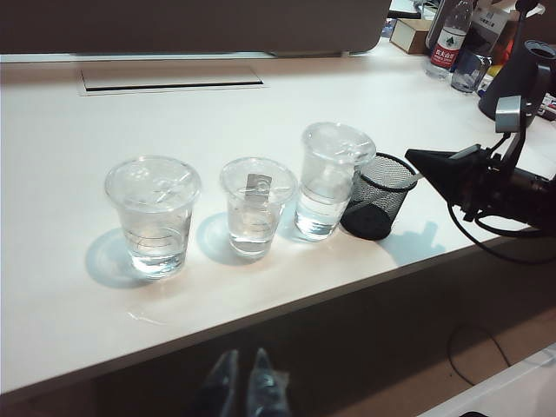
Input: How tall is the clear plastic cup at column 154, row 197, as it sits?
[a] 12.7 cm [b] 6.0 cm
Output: a
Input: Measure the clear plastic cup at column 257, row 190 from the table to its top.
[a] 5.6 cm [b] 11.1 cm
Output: b
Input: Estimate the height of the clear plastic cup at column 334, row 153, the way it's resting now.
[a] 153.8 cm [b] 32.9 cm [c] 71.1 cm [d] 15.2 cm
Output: d
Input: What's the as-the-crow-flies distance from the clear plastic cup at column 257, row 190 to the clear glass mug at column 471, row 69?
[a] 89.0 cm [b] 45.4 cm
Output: a
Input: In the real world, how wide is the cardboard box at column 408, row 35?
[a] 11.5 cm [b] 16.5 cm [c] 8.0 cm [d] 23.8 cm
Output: a
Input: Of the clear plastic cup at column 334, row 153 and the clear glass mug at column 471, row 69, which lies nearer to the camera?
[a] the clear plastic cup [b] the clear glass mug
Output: a
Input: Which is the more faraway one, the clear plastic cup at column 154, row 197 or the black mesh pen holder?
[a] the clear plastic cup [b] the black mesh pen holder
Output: b
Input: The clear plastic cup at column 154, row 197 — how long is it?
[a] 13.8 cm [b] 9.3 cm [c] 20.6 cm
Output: a
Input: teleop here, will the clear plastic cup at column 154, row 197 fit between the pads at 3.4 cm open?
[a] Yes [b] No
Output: b
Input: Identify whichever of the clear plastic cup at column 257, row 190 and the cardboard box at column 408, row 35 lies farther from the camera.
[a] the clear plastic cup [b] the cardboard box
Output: b
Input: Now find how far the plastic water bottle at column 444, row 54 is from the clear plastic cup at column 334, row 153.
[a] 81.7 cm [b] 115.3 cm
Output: a
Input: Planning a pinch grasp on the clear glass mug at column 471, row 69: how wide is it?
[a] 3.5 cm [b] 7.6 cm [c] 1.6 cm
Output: b
